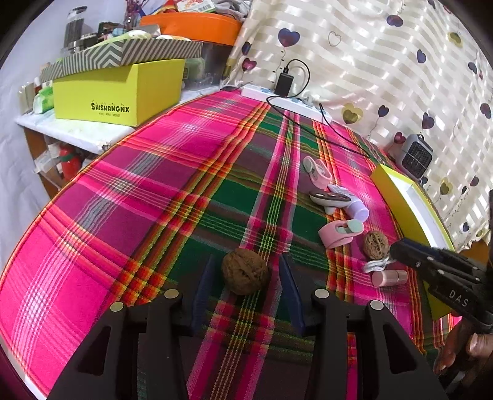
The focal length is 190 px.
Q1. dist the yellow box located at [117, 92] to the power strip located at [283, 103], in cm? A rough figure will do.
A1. 39 centimeters

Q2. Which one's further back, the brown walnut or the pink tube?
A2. the pink tube

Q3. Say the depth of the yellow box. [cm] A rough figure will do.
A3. 18 centimeters

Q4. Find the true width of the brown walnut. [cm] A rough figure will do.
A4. 3 centimeters

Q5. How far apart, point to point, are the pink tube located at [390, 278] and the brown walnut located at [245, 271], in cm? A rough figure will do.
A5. 14 centimeters

